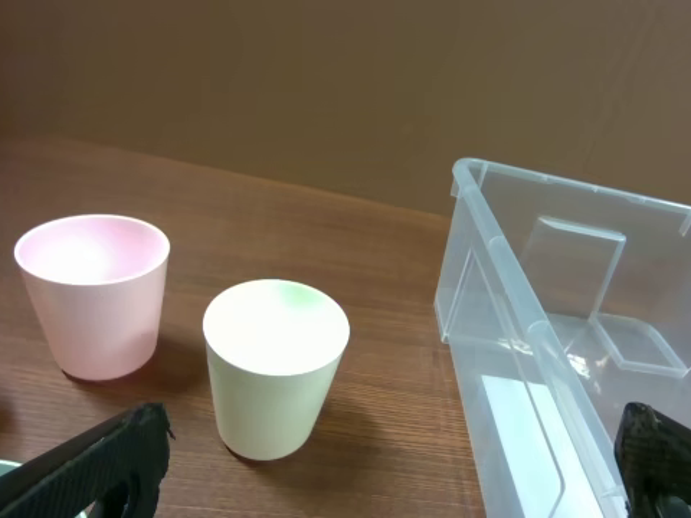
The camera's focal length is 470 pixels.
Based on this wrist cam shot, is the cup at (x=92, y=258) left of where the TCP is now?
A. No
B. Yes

B.

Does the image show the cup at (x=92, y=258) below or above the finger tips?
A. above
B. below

A.

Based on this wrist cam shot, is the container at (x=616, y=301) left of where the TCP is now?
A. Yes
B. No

B.

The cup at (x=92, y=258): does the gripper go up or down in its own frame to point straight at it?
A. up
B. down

B.

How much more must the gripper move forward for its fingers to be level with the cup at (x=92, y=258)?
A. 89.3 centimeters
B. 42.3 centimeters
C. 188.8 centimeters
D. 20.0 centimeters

D.

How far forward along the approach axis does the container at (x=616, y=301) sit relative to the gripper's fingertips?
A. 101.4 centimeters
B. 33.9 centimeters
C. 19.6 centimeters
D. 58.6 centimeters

B.

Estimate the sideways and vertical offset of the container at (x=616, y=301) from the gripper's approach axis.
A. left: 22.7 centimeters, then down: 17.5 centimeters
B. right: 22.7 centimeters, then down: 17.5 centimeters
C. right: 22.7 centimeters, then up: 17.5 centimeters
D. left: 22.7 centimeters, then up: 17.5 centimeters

B.

